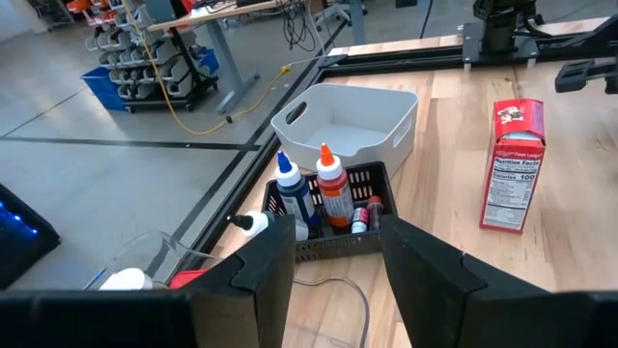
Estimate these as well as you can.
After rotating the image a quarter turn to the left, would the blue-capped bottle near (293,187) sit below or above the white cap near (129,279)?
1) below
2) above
2
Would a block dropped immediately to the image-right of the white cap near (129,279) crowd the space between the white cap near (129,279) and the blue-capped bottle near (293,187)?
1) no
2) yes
2
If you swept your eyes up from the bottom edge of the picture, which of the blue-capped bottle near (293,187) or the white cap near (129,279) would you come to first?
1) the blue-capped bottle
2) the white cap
2
